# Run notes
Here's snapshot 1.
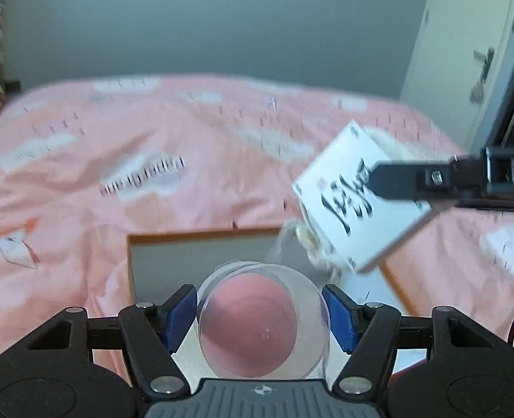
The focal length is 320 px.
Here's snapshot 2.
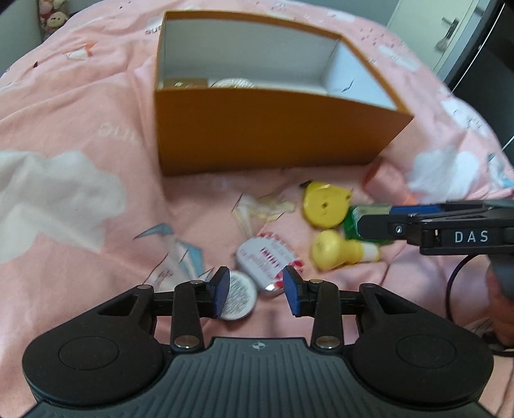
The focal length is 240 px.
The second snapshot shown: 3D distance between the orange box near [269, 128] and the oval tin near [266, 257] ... 12 cm
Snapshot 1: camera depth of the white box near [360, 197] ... 16 cm
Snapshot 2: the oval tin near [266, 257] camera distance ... 22 cm
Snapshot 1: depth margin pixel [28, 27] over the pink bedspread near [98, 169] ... 77 cm
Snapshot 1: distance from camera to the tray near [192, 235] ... 35 cm
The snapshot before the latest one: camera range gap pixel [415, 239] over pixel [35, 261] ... 12 cm
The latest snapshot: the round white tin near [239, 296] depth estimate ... 19 cm
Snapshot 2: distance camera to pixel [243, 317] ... 18 cm
